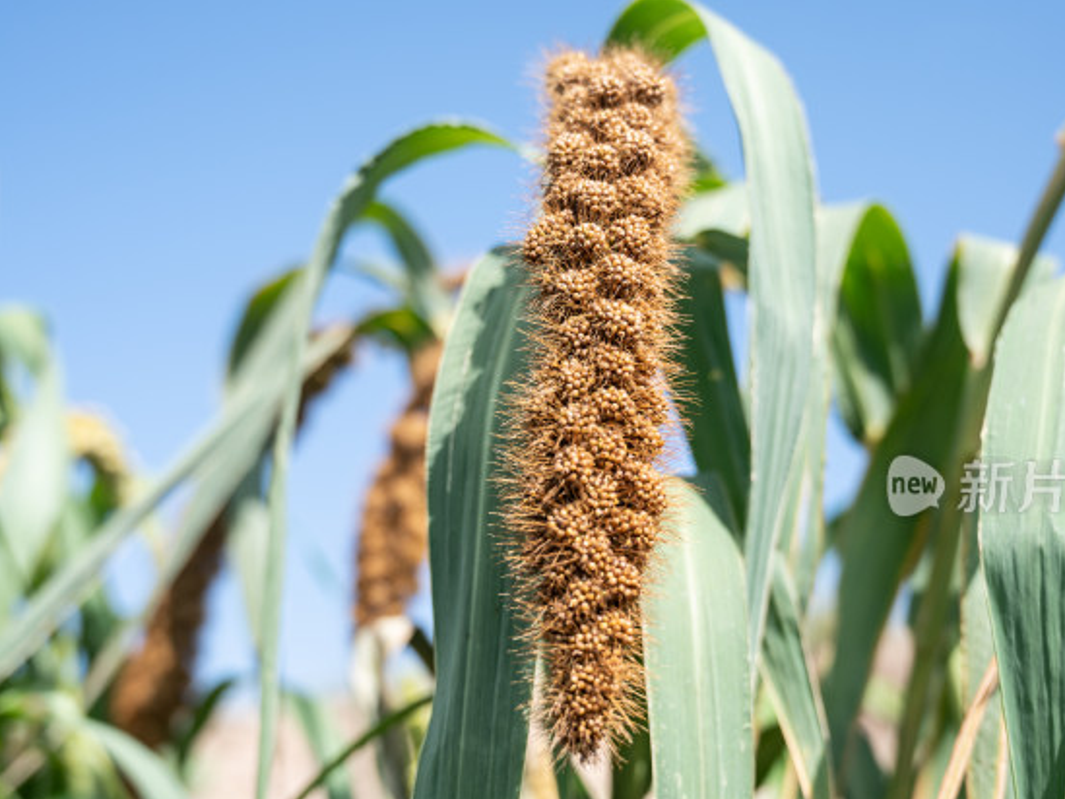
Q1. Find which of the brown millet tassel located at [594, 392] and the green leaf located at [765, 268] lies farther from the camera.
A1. Between the brown millet tassel located at [594, 392] and the green leaf located at [765, 268], the object deeper in the scene is the green leaf.

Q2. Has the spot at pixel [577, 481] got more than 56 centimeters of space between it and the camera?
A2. no

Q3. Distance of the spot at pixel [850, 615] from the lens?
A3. The distance between the lens and the spot at pixel [850, 615] is 63.4 centimeters.

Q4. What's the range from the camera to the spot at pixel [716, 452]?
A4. Measured from the camera, the spot at pixel [716, 452] is 56.4 centimeters away.

